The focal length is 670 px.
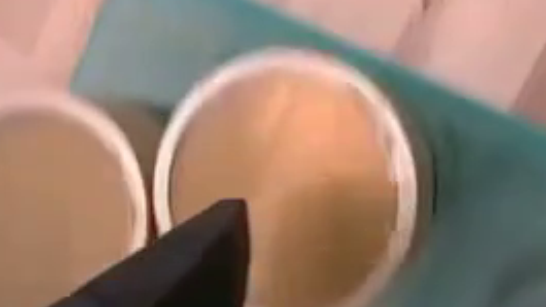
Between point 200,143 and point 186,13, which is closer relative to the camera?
point 200,143

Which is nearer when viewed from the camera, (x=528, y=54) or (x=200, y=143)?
(x=200, y=143)

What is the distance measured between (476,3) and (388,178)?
0.129 metres

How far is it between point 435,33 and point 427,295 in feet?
0.313

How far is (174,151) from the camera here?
146 mm

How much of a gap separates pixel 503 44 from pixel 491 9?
0.045 ft

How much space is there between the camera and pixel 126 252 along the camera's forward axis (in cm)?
15.4

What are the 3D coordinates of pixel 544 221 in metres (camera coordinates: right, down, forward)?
(0.095, 0.024, 0.226)

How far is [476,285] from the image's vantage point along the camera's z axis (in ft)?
0.766

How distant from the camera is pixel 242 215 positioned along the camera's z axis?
10.7cm

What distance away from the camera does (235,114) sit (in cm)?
14.3

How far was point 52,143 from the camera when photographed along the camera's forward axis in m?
0.160

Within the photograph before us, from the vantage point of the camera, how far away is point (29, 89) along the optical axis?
297mm

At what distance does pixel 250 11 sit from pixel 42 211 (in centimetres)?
13.2

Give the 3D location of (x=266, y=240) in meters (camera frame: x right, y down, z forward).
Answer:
(-0.001, 0.018, 0.141)

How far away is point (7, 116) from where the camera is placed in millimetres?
163

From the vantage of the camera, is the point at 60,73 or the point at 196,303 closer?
the point at 196,303

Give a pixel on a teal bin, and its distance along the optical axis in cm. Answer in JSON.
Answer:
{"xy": [499, 231], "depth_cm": 23.1}
